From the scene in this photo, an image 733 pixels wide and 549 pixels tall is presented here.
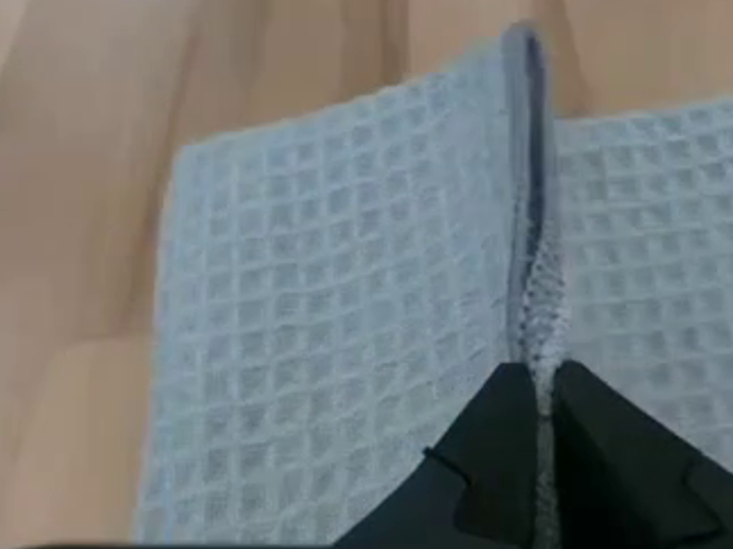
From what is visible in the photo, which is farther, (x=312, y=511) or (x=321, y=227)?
(x=321, y=227)

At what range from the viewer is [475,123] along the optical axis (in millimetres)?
189

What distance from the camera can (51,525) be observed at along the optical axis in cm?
17.0

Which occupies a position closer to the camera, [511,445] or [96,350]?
[511,445]

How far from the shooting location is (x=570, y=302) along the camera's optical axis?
156 mm

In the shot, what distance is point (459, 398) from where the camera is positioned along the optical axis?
153 millimetres

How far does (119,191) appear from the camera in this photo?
0.218m

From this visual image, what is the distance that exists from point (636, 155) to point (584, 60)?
3.8 cm

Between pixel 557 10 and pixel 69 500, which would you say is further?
pixel 557 10

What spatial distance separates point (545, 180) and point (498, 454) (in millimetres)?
110

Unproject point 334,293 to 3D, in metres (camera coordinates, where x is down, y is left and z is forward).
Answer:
(0.005, 0.007, 0.177)

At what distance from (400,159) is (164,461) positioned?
0.091 metres

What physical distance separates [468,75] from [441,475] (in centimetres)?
14.9

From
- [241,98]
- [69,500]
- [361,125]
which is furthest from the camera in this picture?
[241,98]

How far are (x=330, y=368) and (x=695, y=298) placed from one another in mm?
82

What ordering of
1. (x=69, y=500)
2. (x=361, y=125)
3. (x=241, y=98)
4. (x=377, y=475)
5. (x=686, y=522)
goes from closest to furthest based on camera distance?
(x=686, y=522)
(x=377, y=475)
(x=69, y=500)
(x=361, y=125)
(x=241, y=98)

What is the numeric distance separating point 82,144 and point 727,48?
0.187 m

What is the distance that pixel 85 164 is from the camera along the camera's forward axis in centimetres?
22.8

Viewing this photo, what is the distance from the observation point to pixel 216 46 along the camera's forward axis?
0.790ft

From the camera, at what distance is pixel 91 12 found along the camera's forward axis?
26.9 centimetres

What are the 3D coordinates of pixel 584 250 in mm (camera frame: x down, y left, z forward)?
(-5, -49, 162)

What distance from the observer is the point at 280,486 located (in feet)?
0.513

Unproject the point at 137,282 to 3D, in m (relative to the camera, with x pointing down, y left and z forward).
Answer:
(0.002, 0.058, 0.199)
